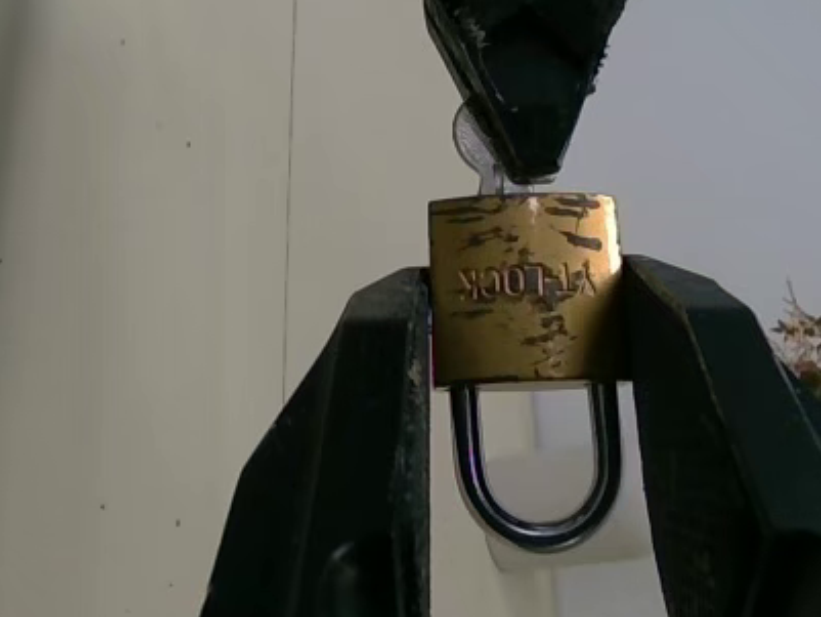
<question>What's the camera's distance to the key at (469, 142)?</question>
<answer>107 mm</answer>
<question>Am I right that the brass padlock at (525, 288) is wider than 50 mm? Yes or no?</question>
<answer>no</answer>
